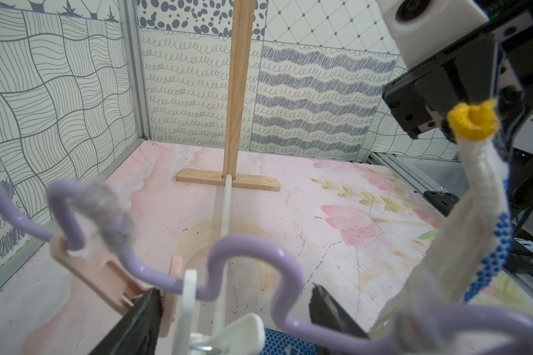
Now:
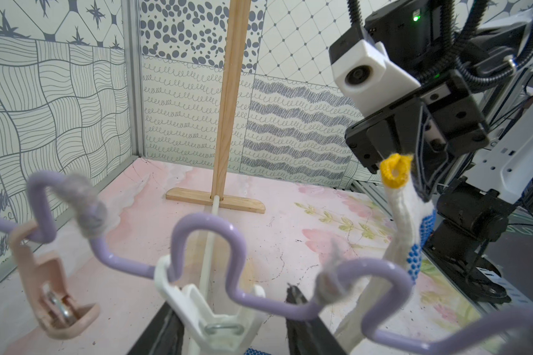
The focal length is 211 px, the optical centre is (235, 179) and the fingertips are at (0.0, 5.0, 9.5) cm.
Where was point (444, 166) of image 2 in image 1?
[521, 119]
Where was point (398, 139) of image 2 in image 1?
[462, 87]
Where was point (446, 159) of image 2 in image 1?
[522, 110]
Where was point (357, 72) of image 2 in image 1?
[412, 3]
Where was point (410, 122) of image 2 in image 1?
[478, 66]
